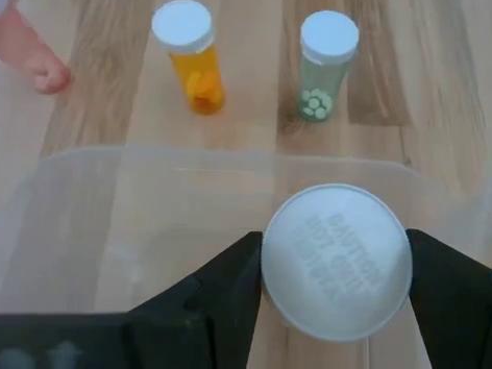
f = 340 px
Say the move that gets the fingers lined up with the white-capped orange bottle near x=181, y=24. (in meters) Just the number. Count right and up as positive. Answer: -0.058, 0.069
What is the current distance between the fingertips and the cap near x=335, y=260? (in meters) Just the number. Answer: 0.018
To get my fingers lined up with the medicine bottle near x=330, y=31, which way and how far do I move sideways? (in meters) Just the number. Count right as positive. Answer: 0.008
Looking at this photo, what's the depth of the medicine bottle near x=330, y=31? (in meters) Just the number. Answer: 0.152
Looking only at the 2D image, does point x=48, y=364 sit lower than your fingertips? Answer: yes
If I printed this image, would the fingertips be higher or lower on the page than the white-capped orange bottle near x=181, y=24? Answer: lower
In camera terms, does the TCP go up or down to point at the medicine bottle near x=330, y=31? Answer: up
